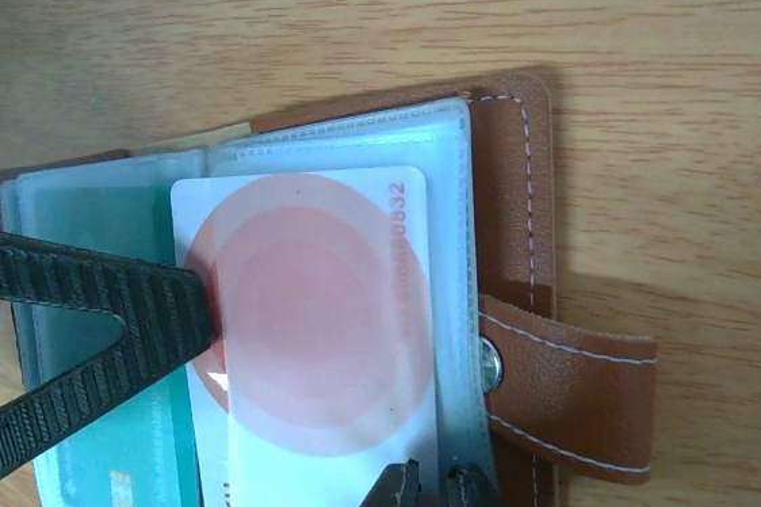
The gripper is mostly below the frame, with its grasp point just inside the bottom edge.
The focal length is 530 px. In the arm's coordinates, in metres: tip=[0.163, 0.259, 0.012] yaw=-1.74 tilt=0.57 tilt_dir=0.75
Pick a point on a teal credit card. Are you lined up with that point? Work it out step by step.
Teal credit card: pixel (127, 471)
Spot straight below the gripper: (432, 492)
Gap right in the picture: about -0.077 m
Gap up in the picture: about -0.009 m (measured parallel to the ground, though from here the point appears above the landing spot)
Picture right, in the arm's axes = (cos(yaw), sin(yaw)) = (cos(-1.74), sin(-1.74)) = (-0.168, -0.986)
Picture up, in the arm's axes = (-sin(yaw), cos(yaw)) = (0.986, -0.168)
Move = gap right * picture right + gap up * picture up = -0.077 * (-0.168, -0.986) + (-0.009) * (0.986, -0.168) = (0.004, 0.077) m
New position = tip + move = (0.163, 0.259) + (0.004, 0.077) = (0.167, 0.336) m
Length of the move = sqrt(0.004^2 + 0.077^2) = 0.077 m
Lined up (within 0.02 m)? 0.077 >= 0.02, so no
